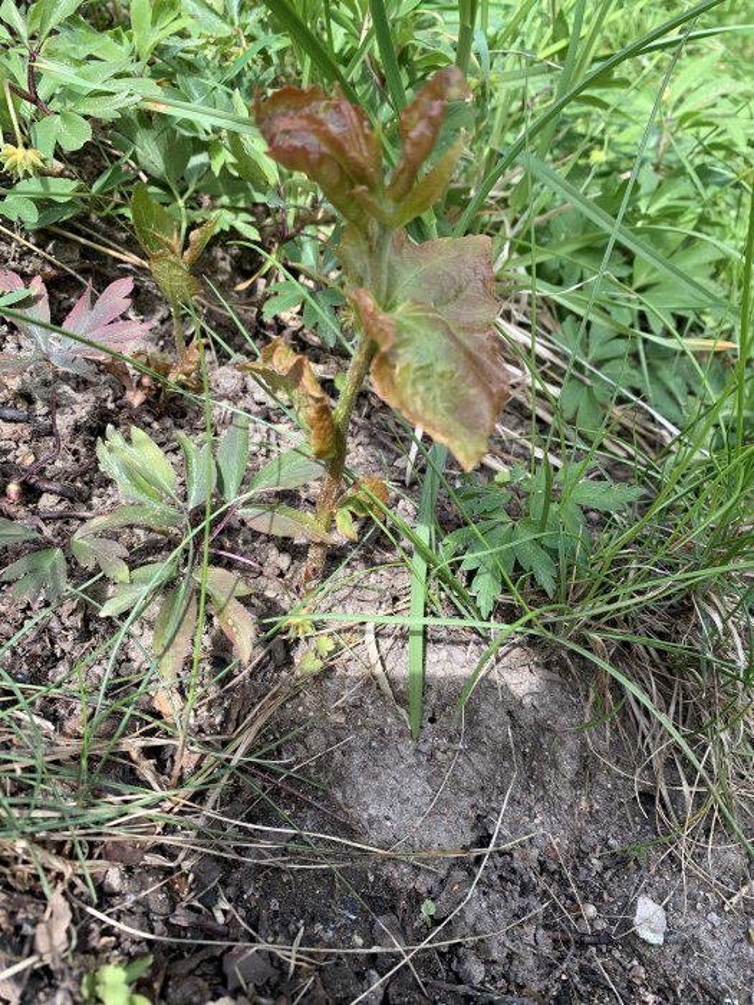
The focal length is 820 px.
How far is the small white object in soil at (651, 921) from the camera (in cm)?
34.1
